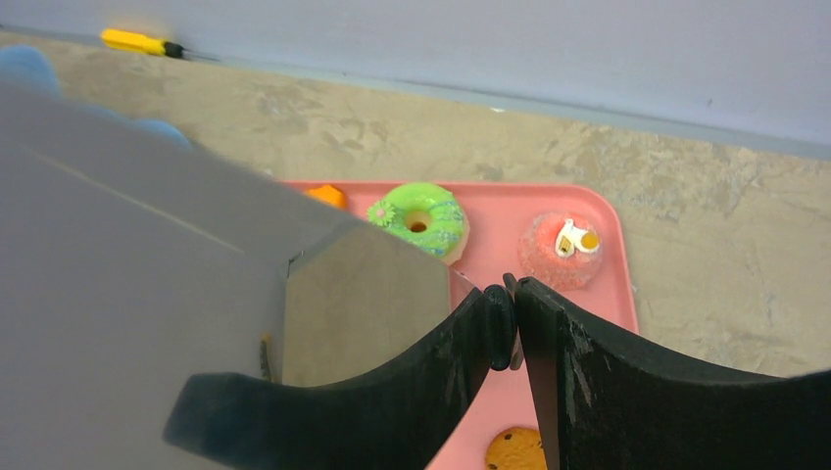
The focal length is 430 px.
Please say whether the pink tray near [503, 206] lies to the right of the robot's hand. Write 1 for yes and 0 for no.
1
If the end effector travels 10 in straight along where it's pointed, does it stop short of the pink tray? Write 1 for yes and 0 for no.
0
